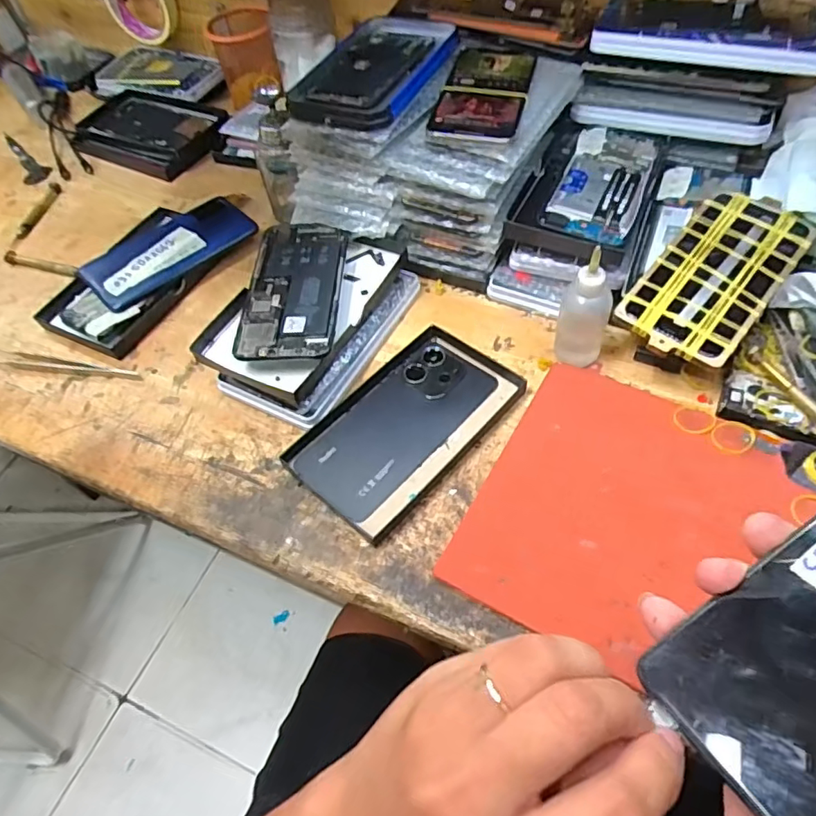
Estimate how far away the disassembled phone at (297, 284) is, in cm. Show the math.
Opposite edges: (302, 226), (281, 359)
Real size across the view ~ 11.2 cm
Size in the image = sqrt((302 - 281)**2 + (359 - 226)**2) = 135 px
Focal length ~ 550 px
Distance from the camera = focal length * real size / size in the image = 550 * 11.2 / 135 = 45.6 cm
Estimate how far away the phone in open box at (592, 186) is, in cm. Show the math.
Opposite edges: (624, 132), (581, 237)
Real size across the view ~ 10.1 cm
Size in the image = sqrt((624 - 581)**2 + (237 - 132)**2) = 113 px
Distance from the camera = focal length * real size / size in the image = 550 * 10.1 / 113 = 49.2 cm
